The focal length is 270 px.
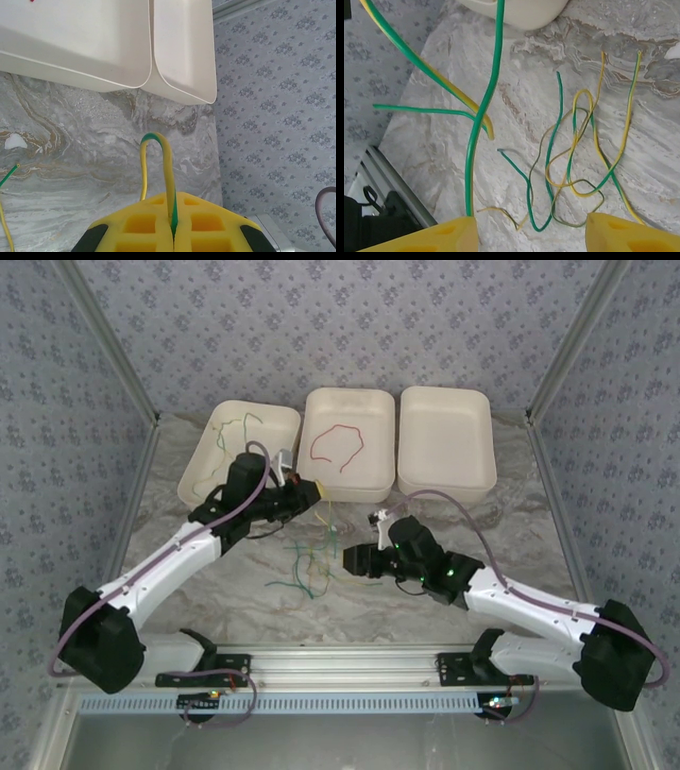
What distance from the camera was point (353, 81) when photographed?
600 millimetres

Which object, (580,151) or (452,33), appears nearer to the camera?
(580,151)

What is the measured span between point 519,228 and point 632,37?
0.752ft

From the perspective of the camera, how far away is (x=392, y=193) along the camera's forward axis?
19.08 inches

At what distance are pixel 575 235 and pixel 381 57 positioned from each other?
0.580 meters

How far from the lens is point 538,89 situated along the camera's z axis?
1.069 ft

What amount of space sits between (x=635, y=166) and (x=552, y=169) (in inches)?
3.35

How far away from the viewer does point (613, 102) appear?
0.252m

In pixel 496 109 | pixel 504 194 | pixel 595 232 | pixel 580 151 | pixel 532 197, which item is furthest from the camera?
pixel 496 109

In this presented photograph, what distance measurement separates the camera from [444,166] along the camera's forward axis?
16.30 inches

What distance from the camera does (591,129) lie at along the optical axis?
0.854ft

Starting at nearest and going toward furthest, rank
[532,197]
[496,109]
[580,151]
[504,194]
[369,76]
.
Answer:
[580,151] < [532,197] < [504,194] < [496,109] < [369,76]

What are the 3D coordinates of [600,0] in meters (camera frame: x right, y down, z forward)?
(0.102, -0.144, 0.299)

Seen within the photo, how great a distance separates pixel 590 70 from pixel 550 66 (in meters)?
0.058

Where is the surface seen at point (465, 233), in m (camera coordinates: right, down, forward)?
(-0.014, 0.032, 0.080)

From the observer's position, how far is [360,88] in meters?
0.612

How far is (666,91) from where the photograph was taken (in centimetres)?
22.1

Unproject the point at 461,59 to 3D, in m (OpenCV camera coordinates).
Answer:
(-0.088, -0.117, 0.473)

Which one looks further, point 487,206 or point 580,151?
point 487,206

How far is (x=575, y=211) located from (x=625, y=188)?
5.3 centimetres

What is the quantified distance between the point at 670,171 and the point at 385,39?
2.055 feet

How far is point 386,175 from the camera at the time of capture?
54.6 centimetres

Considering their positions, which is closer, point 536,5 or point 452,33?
point 536,5
